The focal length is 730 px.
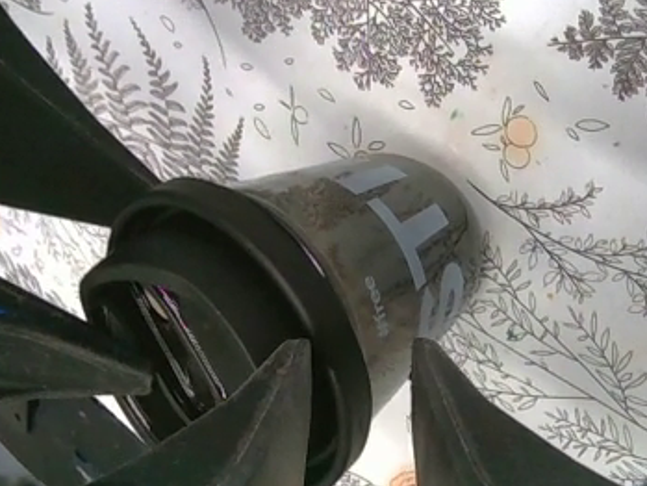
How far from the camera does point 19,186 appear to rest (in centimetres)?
20.6

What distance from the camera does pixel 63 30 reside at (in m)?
0.34

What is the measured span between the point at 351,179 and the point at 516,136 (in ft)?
0.18

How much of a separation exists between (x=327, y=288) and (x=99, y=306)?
0.06 metres

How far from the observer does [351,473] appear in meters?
0.32

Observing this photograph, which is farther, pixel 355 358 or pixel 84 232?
pixel 84 232

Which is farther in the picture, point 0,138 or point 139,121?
point 139,121

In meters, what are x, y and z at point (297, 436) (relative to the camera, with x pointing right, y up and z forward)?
(-0.004, -0.033, 0.123)

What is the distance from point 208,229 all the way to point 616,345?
13.3 cm

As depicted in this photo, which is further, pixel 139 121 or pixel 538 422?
pixel 139 121

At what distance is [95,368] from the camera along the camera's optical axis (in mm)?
181

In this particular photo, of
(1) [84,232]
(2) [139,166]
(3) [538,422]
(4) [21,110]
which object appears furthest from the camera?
(1) [84,232]

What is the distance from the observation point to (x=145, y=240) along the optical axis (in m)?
0.18

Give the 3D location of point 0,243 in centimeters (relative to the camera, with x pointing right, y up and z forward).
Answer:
(-19.3, -0.1, 44.7)

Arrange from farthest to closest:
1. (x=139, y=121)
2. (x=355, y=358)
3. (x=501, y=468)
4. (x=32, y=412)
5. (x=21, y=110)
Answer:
(x=32, y=412)
(x=139, y=121)
(x=21, y=110)
(x=355, y=358)
(x=501, y=468)

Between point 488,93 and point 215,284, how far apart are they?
0.11 m

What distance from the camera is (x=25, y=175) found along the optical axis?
20.3cm

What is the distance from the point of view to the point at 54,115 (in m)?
0.19

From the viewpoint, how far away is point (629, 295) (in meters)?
0.21

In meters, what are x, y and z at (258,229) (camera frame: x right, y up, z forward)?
(-0.014, 0.003, 0.166)

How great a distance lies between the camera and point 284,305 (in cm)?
16.2
